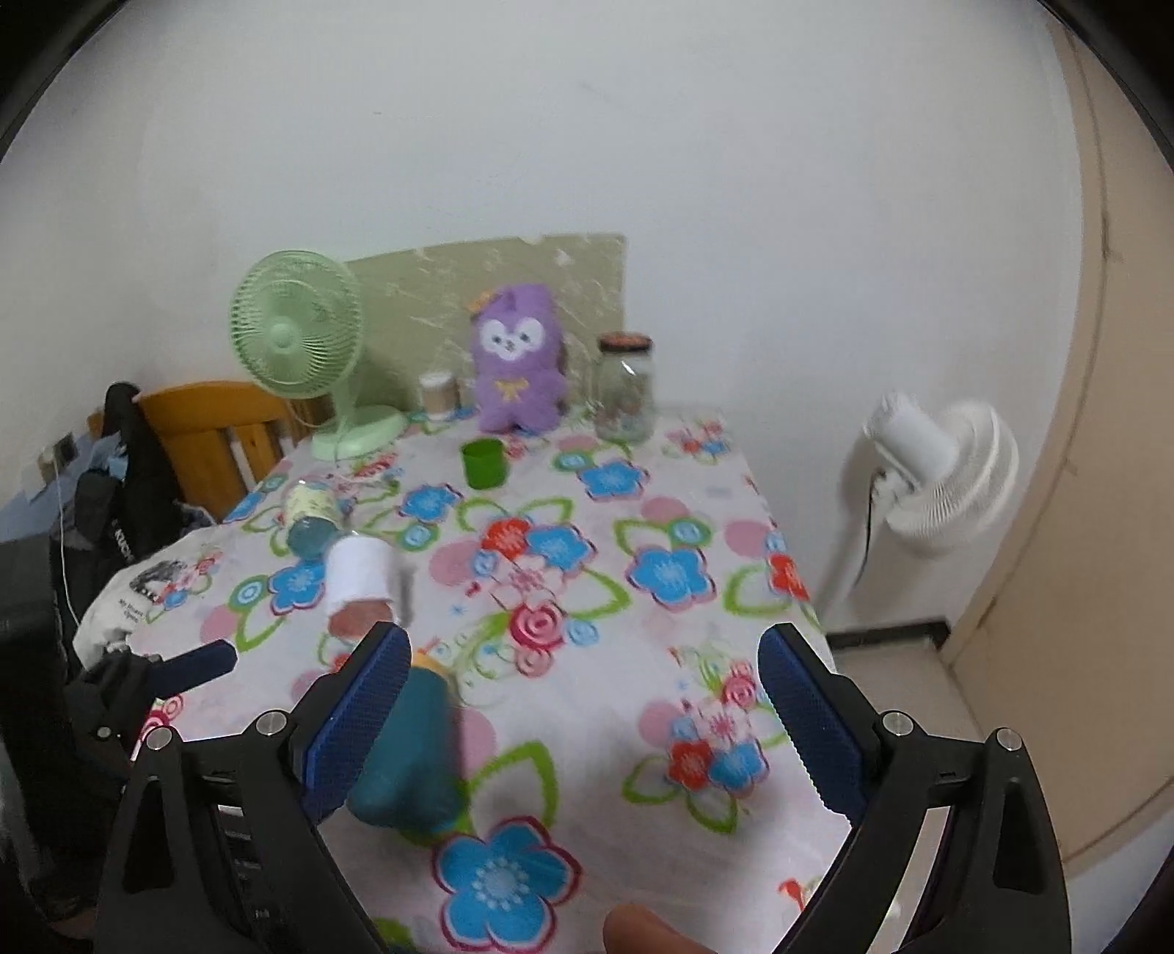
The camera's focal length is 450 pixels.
- Figure out the length of the bottle at (621,382).
1) 10.3 inches 2) 5.9 inches
- 2
- Set the gripper width for the bottle at (621,382): how wide is it?
1) 3.2 inches 2) 7.4 inches 3) 4.9 inches
- 1
- how far is it the bottle at (621,382) to the white fan at (955,465)
1) 11.8 inches 2) 6.5 inches 3) 21.2 inches 4) 38.2 inches
- 3
